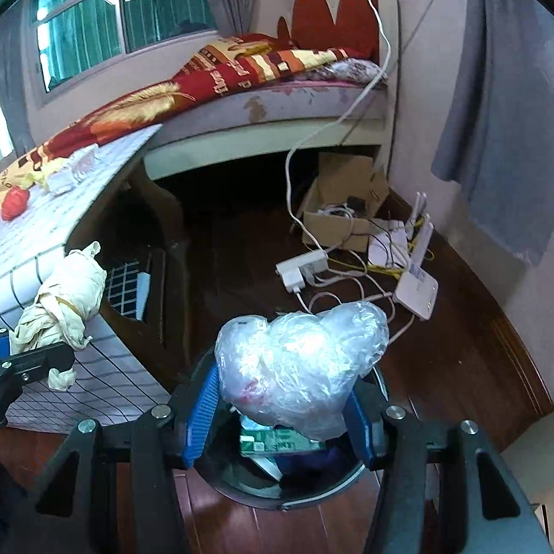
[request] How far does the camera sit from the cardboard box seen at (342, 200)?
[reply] Estimated at 90 cm.
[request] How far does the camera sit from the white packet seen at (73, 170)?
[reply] Estimated at 26 cm.
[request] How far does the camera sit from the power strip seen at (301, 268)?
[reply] Estimated at 67 cm.
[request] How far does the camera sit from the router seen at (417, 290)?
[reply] Estimated at 60 cm.
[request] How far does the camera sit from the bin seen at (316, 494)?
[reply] Estimated at 20 cm.
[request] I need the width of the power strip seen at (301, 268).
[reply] About 8 cm across.
